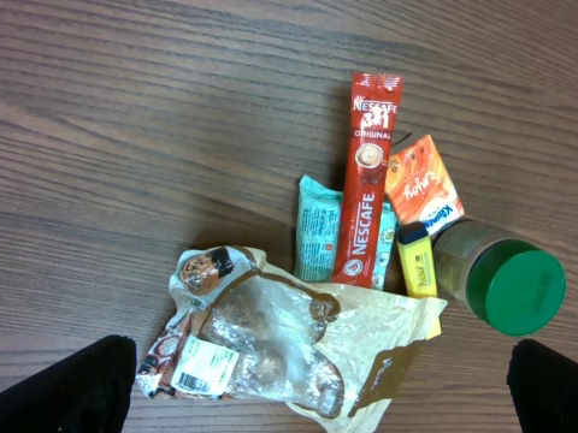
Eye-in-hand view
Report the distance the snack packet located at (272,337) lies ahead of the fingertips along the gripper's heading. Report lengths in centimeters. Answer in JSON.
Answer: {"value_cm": 15.8}
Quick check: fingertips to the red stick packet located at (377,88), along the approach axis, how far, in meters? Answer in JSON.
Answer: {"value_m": 0.191}
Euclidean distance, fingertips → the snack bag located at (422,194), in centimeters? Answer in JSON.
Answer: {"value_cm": 22.5}
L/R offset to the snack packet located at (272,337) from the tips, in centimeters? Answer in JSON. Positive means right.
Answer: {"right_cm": -4.0}
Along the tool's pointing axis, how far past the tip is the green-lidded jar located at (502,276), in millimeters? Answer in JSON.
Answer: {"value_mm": 151}
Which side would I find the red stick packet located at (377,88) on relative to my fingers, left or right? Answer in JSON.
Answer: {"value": "right"}
